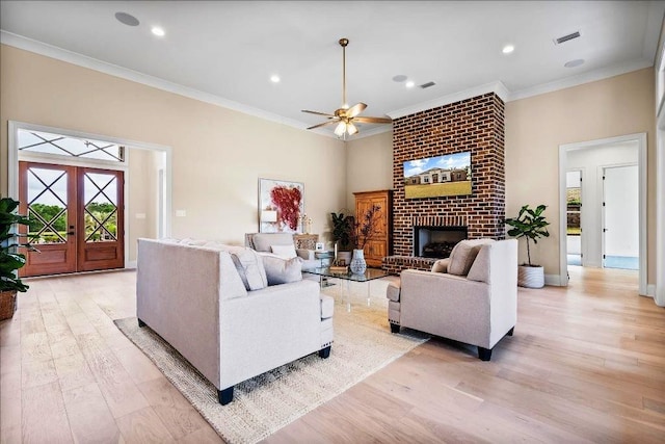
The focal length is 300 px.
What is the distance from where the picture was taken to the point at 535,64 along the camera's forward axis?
434cm

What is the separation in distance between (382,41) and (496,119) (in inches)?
104

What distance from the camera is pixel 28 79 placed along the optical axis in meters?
3.77

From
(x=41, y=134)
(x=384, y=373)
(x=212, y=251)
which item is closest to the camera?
(x=212, y=251)

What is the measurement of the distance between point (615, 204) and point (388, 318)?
7.49m

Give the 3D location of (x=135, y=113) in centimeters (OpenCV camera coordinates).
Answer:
(-301, -165, 460)

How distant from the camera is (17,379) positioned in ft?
6.93

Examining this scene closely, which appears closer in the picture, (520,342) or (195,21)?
(520,342)

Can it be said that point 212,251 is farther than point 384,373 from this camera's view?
No

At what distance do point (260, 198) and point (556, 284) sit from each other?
5.53 meters

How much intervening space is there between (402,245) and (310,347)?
4.25 meters

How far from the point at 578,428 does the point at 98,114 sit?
19.5 ft

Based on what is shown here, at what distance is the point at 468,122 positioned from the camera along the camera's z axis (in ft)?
17.4

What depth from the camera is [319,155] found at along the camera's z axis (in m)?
7.36

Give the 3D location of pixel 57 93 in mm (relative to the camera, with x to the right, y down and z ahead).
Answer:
(-3626, -1700, 3969)

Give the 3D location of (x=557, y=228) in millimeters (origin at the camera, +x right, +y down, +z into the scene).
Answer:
(3710, 103, 4961)

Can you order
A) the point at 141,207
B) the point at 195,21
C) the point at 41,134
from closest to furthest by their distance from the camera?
the point at 195,21
the point at 41,134
the point at 141,207

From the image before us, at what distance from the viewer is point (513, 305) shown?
9.45ft

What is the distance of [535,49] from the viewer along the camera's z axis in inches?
155

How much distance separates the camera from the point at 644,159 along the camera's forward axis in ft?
13.8

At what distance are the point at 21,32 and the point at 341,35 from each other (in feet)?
12.5

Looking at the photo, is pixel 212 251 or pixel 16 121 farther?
pixel 16 121

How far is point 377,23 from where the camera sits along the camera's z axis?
3350 millimetres
